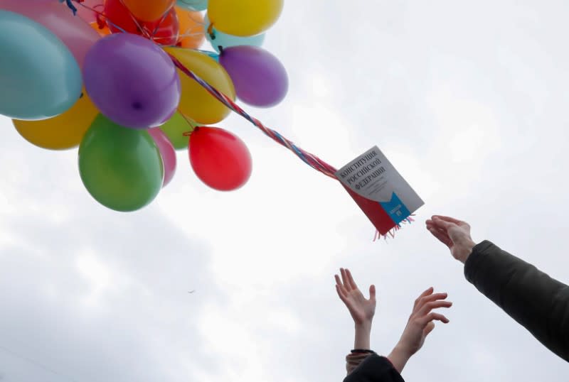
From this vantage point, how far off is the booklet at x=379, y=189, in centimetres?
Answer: 137.0 cm
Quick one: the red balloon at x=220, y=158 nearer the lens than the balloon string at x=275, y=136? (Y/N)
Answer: N
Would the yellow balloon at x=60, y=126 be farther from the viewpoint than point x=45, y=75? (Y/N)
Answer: Y
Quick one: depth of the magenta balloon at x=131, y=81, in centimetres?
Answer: 127.9 cm
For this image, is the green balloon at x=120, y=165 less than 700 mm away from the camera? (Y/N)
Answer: N
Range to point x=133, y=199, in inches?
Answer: 58.7 in
